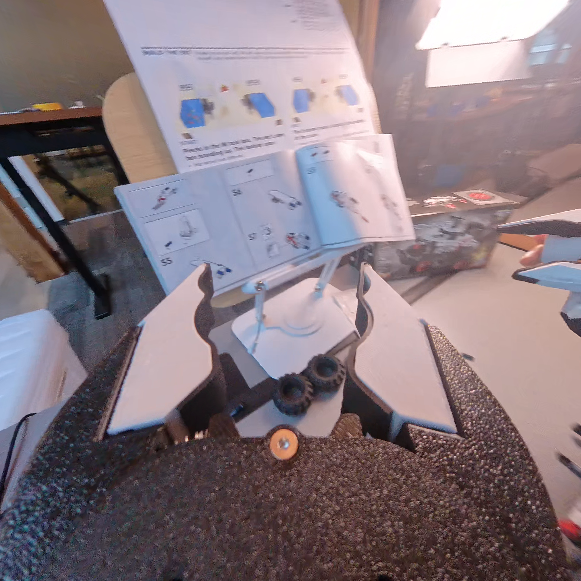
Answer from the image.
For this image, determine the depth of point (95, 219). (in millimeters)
2862 millimeters.
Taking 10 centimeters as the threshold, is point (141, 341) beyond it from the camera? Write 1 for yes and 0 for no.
0
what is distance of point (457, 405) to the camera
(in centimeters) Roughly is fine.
6 centimeters.
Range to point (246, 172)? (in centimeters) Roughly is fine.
27 centimeters.
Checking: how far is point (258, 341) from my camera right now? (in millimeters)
422 millimeters.
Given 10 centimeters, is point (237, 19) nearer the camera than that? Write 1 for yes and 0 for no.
0
